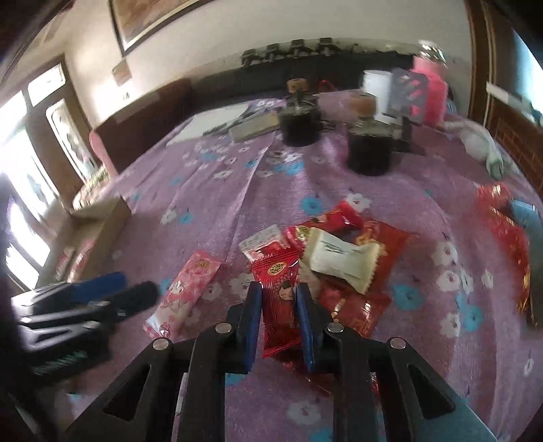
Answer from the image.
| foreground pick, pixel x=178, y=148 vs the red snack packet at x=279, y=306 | The red snack packet at x=279, y=306. |
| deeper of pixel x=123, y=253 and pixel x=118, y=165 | Pixel x=118, y=165. |
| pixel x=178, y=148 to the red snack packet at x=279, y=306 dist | 0.45 m. |
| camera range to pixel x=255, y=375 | 0.12 m. |
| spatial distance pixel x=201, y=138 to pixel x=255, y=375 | 0.47 m. |
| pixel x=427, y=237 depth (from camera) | 0.15 m. |
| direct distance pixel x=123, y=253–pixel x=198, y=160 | 0.21 m. |
